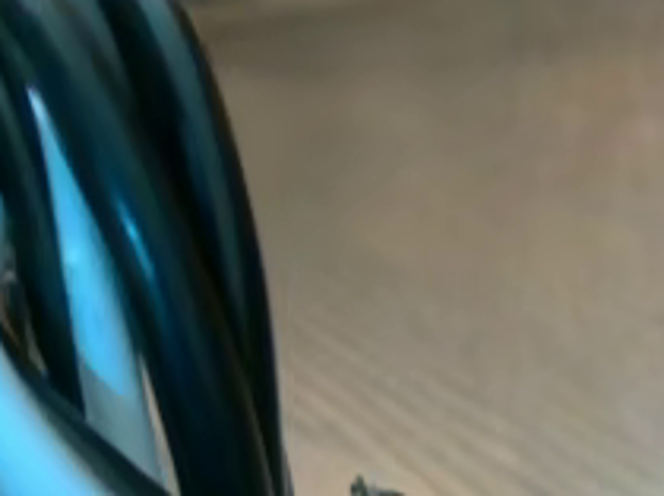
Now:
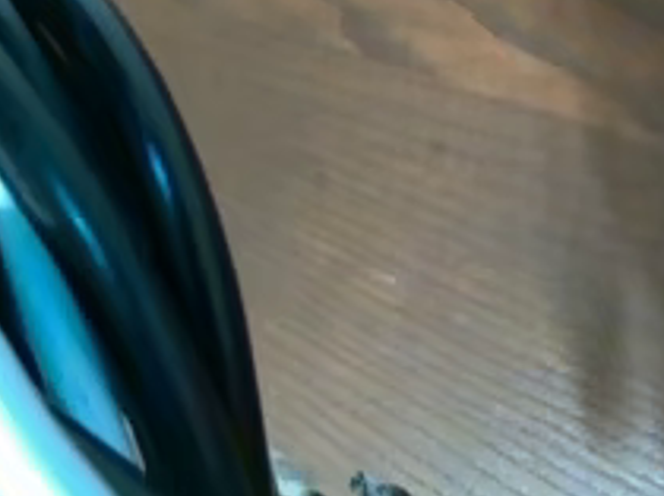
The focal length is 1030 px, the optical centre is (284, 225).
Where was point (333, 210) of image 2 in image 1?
[575, 72]
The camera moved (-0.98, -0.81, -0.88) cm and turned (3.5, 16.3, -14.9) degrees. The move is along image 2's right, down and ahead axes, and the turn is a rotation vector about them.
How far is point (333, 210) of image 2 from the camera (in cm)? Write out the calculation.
Match in image 1: (575, 72)
Lens distortion: small
Without the rotation = (575, 72) rotated by (-3.5, -16.3, 14.9) degrees = (297, 180)
Disparity in x = 297 - 333 = -36 px
Pixels from centre = 297 - 284 = 13 px
Depth = (focal length * move right - pixels from centre * move ahead) / disparity = (1030 * (-0.98) - 13 * (-0.88)) / (-36) = (-1009.4 - (-11.44)) / (-36) = -997.96 / (-36) = 27.7 cm
